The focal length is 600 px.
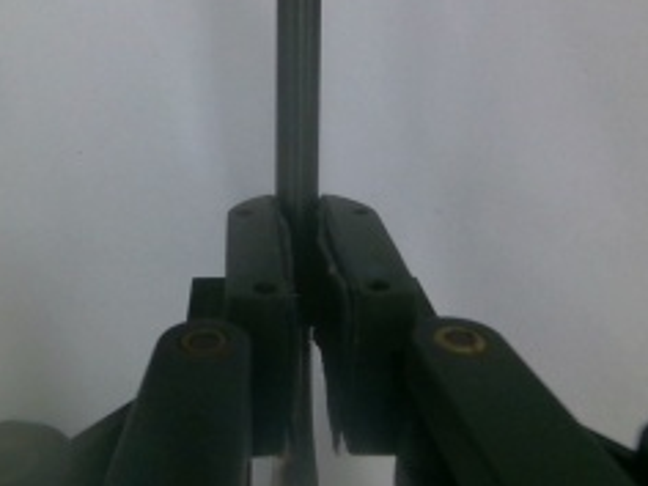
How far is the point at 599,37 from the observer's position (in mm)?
165

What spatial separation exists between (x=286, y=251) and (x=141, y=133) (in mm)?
89

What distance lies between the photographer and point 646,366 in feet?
0.525

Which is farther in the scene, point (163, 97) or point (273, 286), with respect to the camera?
point (163, 97)

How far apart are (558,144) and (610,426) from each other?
0.072 metres

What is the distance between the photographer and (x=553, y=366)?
15.9cm

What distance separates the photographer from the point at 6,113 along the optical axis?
0.156 metres

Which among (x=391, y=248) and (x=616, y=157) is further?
(x=616, y=157)

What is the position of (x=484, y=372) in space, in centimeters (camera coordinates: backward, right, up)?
(-6.6, 1.7, -1.4)

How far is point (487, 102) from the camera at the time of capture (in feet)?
0.533

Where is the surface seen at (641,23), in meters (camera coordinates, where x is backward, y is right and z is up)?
(-0.166, 0.083, 0.058)

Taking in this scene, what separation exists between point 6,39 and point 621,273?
0.580 ft

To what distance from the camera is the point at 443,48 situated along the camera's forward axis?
163mm

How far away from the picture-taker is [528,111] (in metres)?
0.163

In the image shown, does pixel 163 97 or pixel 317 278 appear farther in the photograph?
pixel 163 97

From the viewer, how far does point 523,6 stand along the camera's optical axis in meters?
0.165

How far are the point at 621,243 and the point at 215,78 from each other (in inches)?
4.48

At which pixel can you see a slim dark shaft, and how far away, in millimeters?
(297, 48), 87 millimeters
